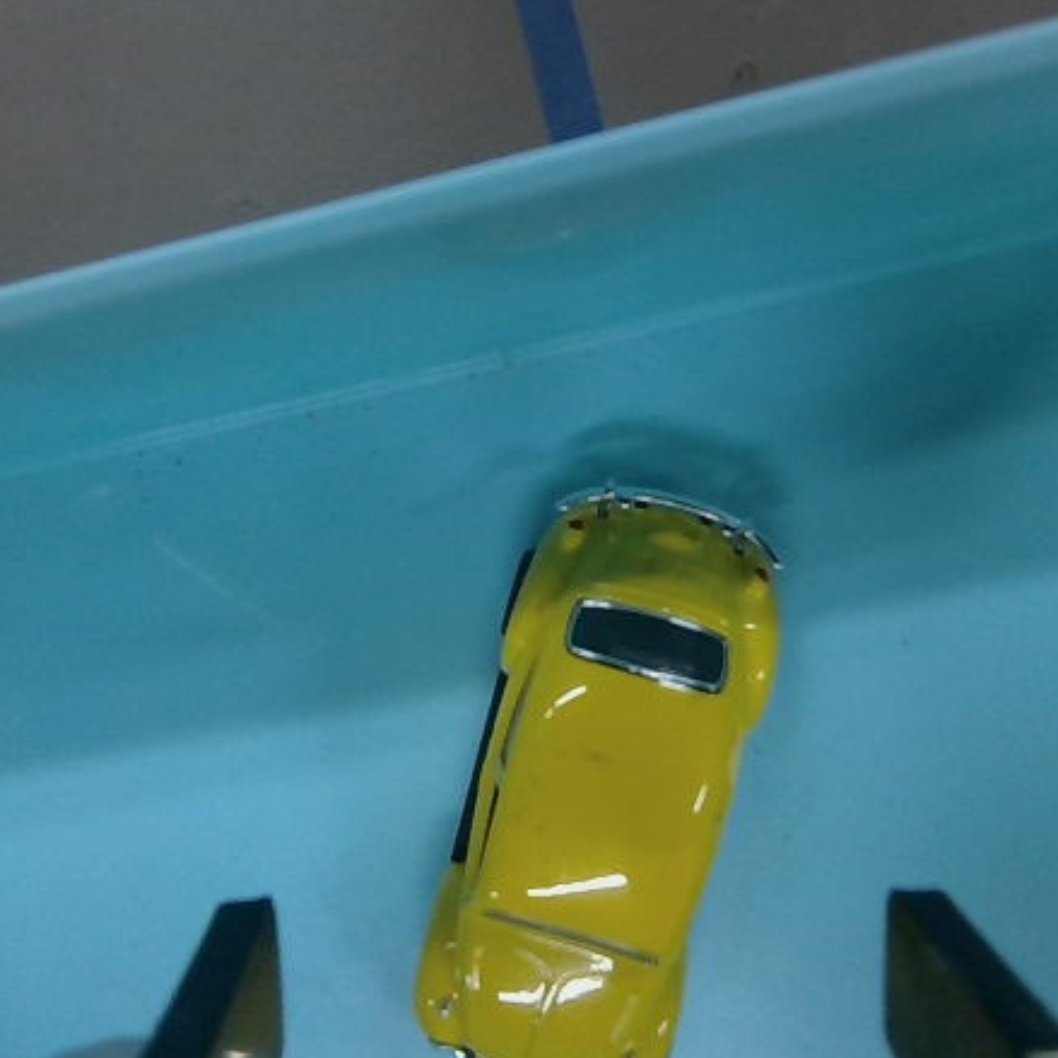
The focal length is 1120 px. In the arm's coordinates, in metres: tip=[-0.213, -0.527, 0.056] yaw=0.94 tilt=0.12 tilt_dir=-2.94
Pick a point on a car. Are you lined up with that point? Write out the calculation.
Car: pixel (642, 610)
Going straight down, the gripper lands at: (579, 875)
Offset right in the image ≈ 0.011 m
Offset up in the image ≈ 0.043 m
Image right, in the arm's axes = (cos(yaw), sin(yaw)) = (cos(0.94), sin(0.94)) = (0.590, 0.808)
Image up, in the arm's axes = (-sin(yaw), cos(yaw)) = (-0.808, 0.590)
Move = offset right * image right + offset up * image up = 0.011 * (0.590, 0.808) + 0.043 * (-0.808, 0.590) = (-0.028, 0.034) m
Goal = tip + move = (-0.213, -0.527) + (-0.028, 0.034) = (-0.241, -0.493) m
Distance to move = sqrt((-0.028)^2 + 0.034^2) = 0.044 m
Lined up (within 0.02 m)? 0.044 >= 0.02, so no
